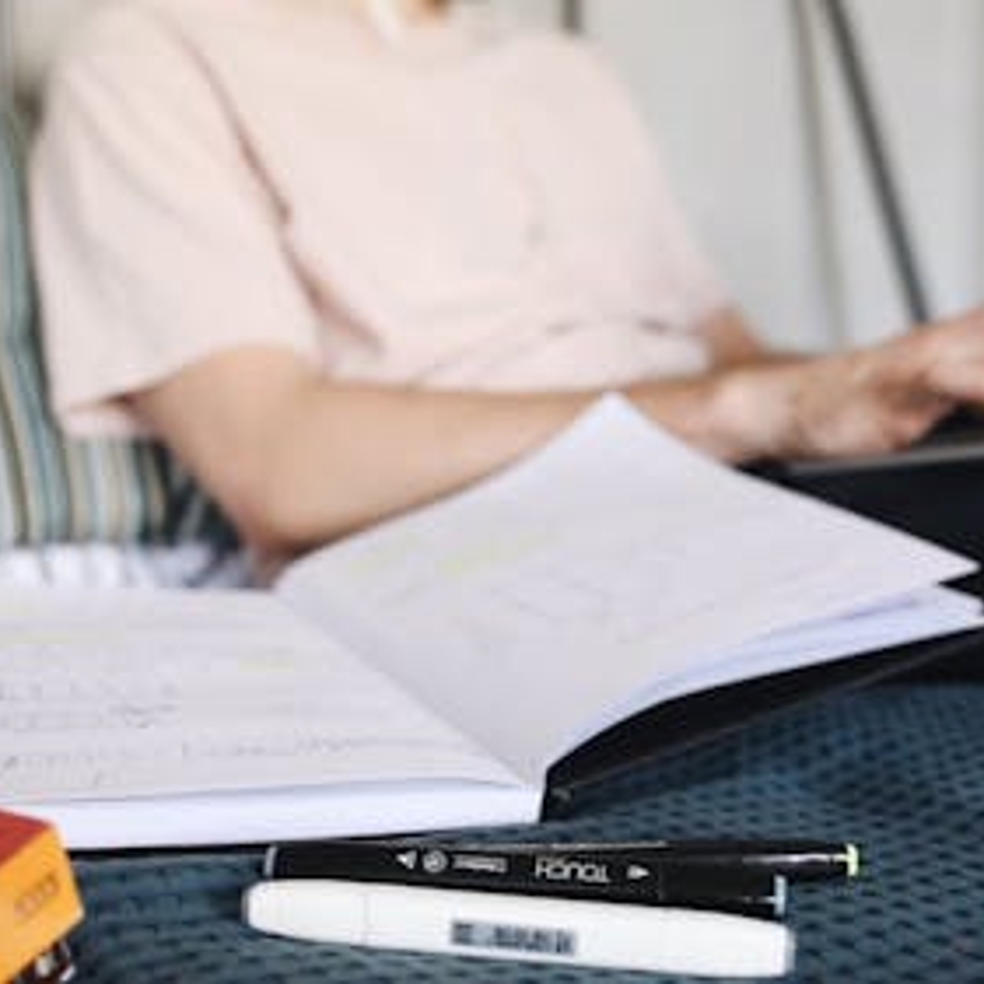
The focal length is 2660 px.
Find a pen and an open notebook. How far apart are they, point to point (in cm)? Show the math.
Pen: pixel (649, 856), depth ~ 67.7 cm
Open notebook: pixel (386, 653), depth ~ 85.1 cm
Gap across the image ~ 9.1 cm
Depth gap = 85.1 - 67.7 = 17.4 cm
Total distance = sqrt(gap across the image**2 + depth gap**2) = sqrt(9.1**2 + 17.4**2) = 19.6 cm
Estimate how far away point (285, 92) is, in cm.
112.9
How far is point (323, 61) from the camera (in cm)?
116.1
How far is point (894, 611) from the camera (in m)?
0.821
